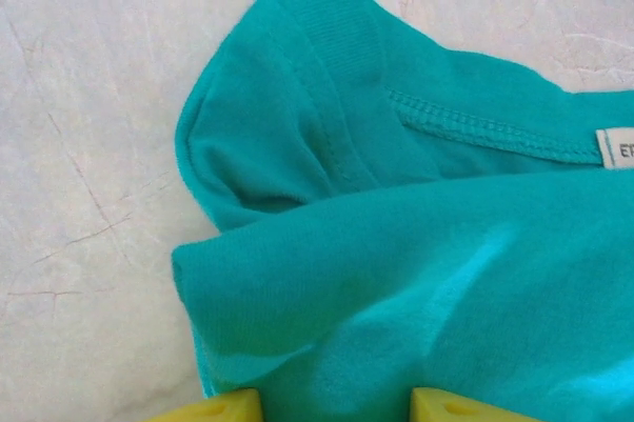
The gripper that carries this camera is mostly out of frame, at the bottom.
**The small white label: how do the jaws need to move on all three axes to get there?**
Estimate: 0.084 meters to the right, 0.048 meters up and 0.050 meters forward.

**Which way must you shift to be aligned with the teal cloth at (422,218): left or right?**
That's right.

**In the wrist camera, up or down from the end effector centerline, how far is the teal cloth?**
Move 0.040 meters up.

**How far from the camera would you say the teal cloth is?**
Its depth is about 0.090 meters.

